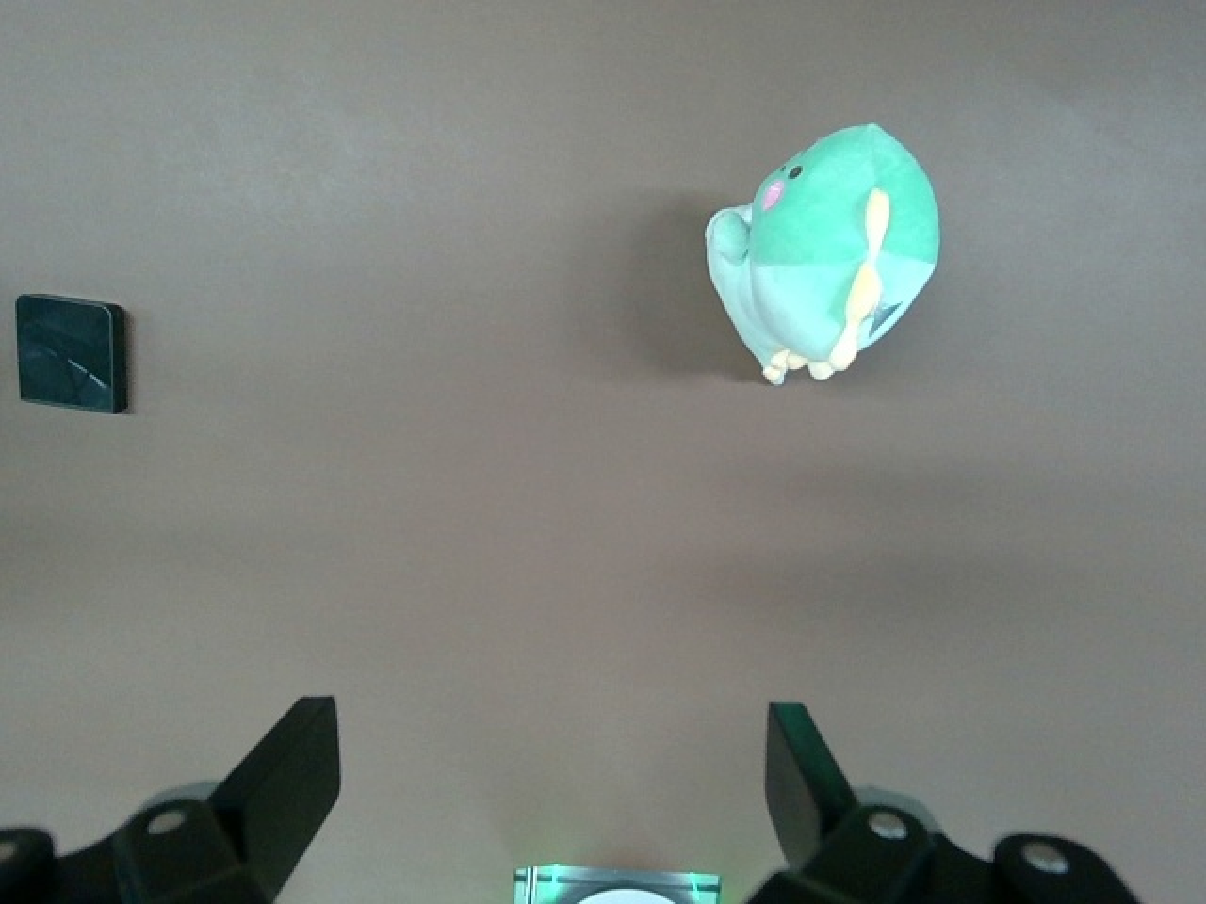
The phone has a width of 81 millimeters.
